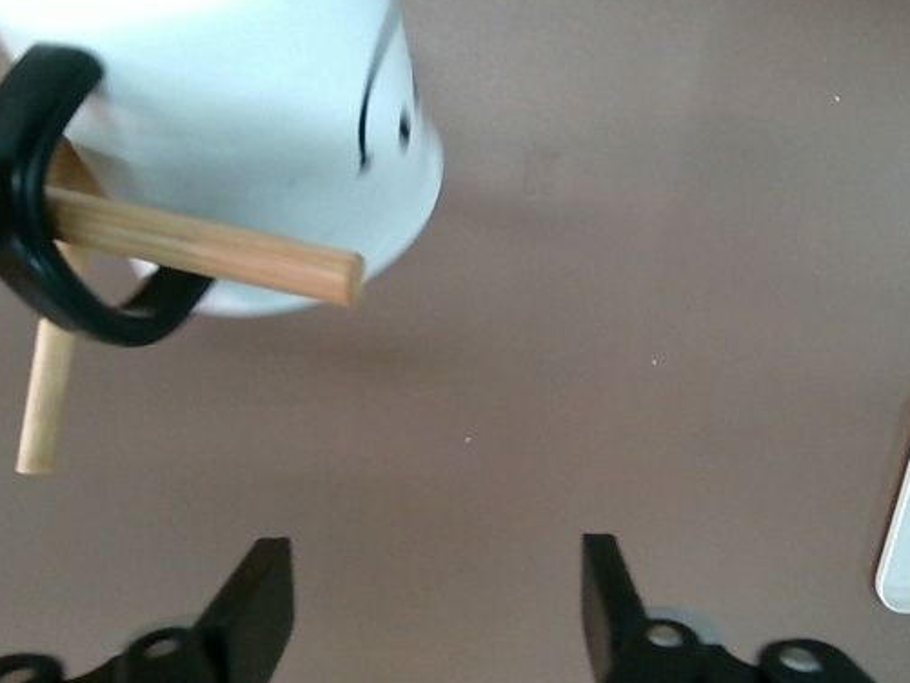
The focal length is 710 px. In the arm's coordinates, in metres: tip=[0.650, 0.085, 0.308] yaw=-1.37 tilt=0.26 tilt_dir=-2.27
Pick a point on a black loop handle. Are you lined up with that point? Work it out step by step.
Black loop handle: pixel (44, 89)
Where the gripper would land: (389, 265)
Error right in the picture ≈ -0.066 m
Error up in the picture ≈ 0.109 m
Picture right, in the arm's axes = (cos(yaw), sin(yaw)) = (cos(-1.37), sin(-1.37)) = (0.199, -0.980)
Picture up, in the arm's axes = (-sin(yaw), cos(yaw)) = (0.980, 0.199)
Move = error right · picture right + error up · picture up = -0.066 · (0.199, -0.980) + 0.109 · (0.980, 0.199) = (0.094, 0.086) m
Target = tip + move = (0.650, 0.085) + (0.094, 0.086) = (0.744, 0.171) m
Distance to move = √(0.094² + 0.086²) = 0.127 m
Lined up (within 0.02 m)? 0.127 ≥ 0.02, so no
